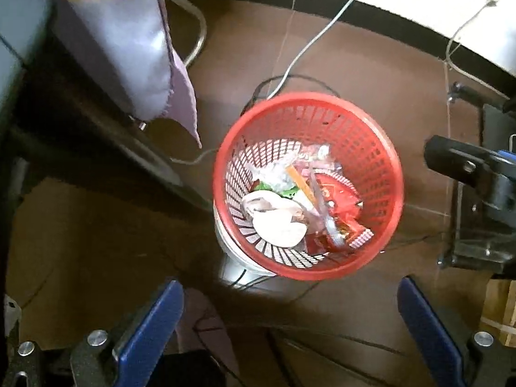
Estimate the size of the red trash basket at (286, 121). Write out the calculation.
Real size ≈ 20.7 cm
Edges: (212, 186), (403, 186)
Apparent size = 403 - 212 = 191 px
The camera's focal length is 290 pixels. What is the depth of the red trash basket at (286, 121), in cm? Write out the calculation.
Distance from the camera = focal length * real size / apparent size = 290 * 20.7 / 191 = 31.4 cm
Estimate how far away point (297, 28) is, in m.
0.816
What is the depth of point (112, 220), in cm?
65.9
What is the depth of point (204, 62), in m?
0.756
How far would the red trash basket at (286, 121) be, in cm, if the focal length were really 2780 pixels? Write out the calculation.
Distance from the camera = focal length * real size / apparent size = 2780 * 20.7 / 191 = 301.3 cm
